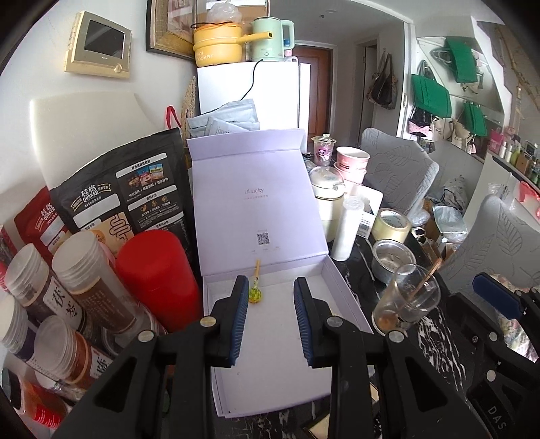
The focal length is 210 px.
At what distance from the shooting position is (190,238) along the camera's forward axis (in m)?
0.36

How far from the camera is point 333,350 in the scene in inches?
2.55

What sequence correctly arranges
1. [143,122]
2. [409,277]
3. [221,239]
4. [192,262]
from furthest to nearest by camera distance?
[143,122] → [192,262] → [221,239] → [409,277]

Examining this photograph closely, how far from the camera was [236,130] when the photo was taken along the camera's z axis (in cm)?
45.1

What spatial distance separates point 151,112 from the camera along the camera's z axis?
498 millimetres

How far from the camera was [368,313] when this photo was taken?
317 mm

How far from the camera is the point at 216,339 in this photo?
0.07 metres

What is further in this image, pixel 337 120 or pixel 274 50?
pixel 337 120

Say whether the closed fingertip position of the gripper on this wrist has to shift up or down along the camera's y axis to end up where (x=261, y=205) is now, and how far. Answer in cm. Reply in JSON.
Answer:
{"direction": "up", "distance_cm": 7.6}

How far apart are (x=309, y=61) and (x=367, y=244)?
3710 mm

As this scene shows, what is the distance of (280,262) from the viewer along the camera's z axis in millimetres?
342

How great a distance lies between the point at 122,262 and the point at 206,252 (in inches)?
5.60

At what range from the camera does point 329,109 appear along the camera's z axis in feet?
10.37

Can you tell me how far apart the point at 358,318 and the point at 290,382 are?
138mm

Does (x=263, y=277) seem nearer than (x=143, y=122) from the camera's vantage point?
Yes

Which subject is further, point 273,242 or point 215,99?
point 215,99

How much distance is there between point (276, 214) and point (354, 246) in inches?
8.65

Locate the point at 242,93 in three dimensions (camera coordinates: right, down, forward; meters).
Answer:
(-0.114, -0.591, 0.759)

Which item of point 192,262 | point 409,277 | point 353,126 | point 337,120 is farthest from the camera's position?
point 337,120

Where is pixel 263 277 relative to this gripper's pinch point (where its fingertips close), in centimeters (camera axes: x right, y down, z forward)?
(-0.9, 4.9, 22.1)

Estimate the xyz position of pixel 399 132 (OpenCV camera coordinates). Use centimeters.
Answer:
(119.0, -88.0, 146.7)

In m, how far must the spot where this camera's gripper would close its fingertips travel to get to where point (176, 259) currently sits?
0.16

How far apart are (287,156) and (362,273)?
285 mm

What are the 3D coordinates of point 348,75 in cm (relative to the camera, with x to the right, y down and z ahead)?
(121.3, -232.4, 234.5)

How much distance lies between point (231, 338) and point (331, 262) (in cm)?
30.0

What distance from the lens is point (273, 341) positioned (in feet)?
0.93

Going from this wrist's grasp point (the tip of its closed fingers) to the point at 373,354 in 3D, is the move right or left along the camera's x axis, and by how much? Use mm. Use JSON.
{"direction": "right", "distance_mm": 40}
